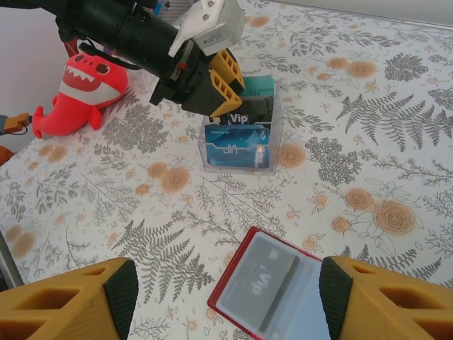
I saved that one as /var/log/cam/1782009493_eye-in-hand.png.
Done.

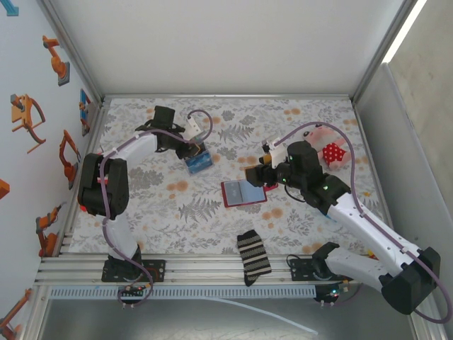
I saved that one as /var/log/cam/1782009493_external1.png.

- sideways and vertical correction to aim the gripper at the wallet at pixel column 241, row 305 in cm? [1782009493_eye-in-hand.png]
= 1.4 to the right, 19.0 down
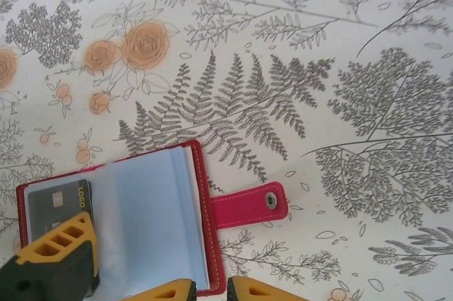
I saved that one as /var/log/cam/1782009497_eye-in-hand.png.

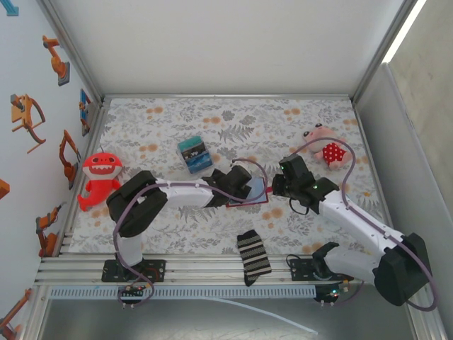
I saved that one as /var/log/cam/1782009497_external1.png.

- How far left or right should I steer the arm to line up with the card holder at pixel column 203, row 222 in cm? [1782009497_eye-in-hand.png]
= 0.5 to the left
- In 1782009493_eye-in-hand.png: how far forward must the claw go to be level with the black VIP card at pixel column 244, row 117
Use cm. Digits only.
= 31.5
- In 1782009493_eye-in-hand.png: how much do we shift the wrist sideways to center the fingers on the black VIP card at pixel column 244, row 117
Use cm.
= 2.4 to the right
